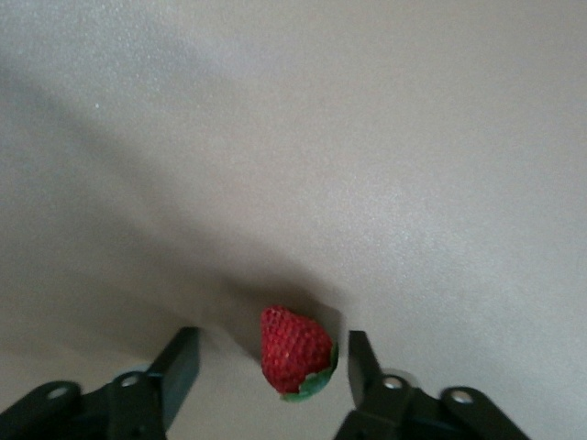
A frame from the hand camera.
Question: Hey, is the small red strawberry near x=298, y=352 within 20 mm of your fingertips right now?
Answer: No

